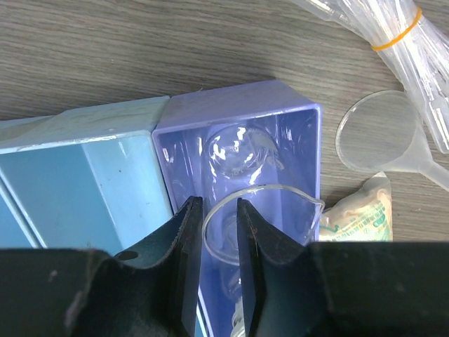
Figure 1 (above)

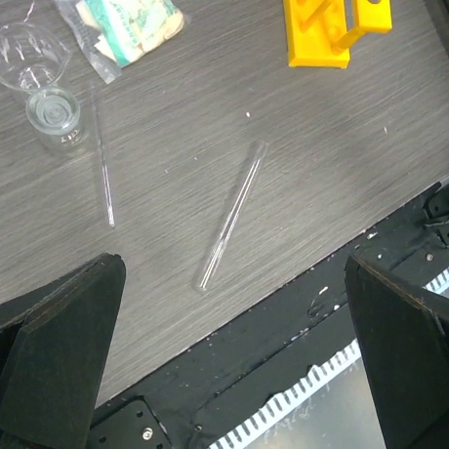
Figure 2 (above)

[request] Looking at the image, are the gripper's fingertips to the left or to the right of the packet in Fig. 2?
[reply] right
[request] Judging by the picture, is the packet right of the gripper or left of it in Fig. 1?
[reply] right
